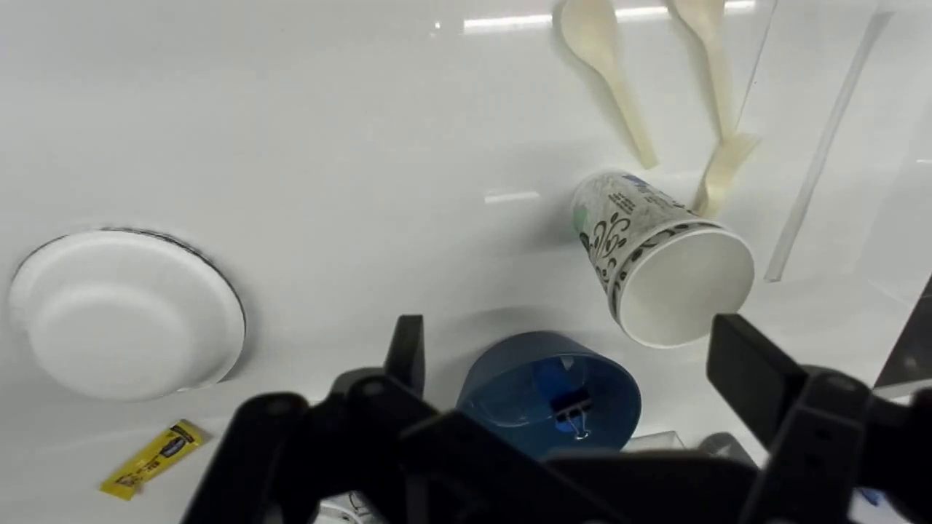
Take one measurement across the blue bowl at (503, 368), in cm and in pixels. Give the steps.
True size: about 16.2 cm
Edge pixels: (476, 359), (630, 437)
Apparent size = sqrt((630 - 476)^2 + (437 - 359)^2) = 173 px
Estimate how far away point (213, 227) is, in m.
0.375
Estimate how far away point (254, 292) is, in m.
0.408
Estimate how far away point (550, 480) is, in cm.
7.9
